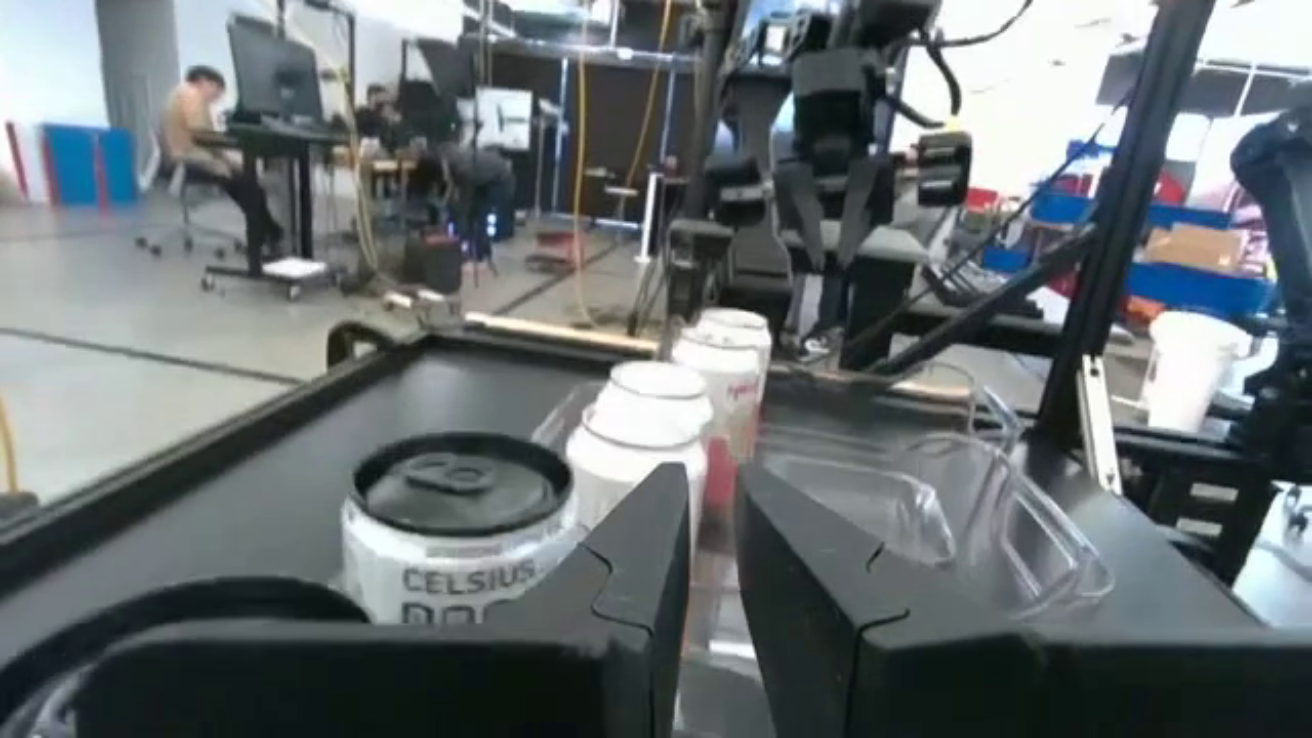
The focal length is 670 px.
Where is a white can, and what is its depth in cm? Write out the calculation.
Position in the image: (462, 505)
Endpoints: (343, 528), (577, 528)
Apparent size = 577 - 343 = 234 px
Physical size: about 5.5 cm
Depth = focal length * physical size / apparent size = 670 * 5.5 / 234 = 15.7 cm
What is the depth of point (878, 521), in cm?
53.0
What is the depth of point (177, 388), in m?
2.868
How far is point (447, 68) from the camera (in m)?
3.946
